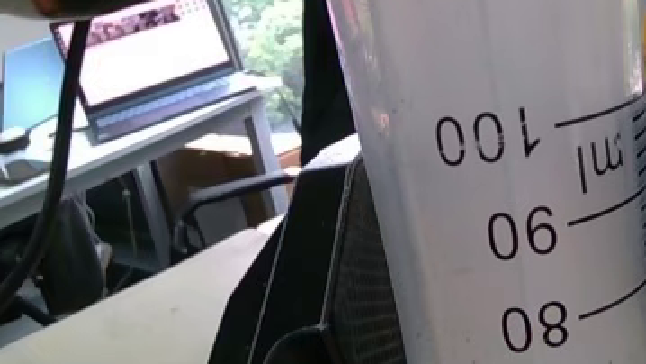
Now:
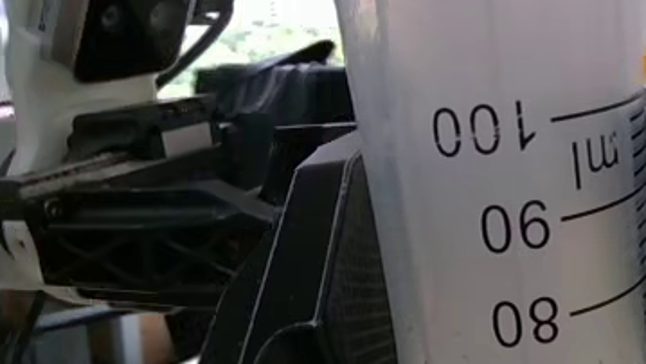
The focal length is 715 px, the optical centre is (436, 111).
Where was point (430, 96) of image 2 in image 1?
moved
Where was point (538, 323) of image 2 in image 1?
moved
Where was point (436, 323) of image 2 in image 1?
moved
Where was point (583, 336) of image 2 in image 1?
moved
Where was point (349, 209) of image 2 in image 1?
on the gripper
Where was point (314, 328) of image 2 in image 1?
on the gripper
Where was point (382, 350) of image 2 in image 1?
on the gripper
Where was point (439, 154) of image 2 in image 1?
moved
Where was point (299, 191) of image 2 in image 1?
on the gripper
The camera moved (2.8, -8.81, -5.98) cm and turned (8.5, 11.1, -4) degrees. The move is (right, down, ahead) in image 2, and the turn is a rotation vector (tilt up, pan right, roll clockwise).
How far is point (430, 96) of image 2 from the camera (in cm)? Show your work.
Match in image 1: it moved, so can't triangulate
Estimated depth ≈ 7.6 cm
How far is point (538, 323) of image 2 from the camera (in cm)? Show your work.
Match in image 1: it moved, so can't triangulate
Estimated depth ≈ 8.0 cm
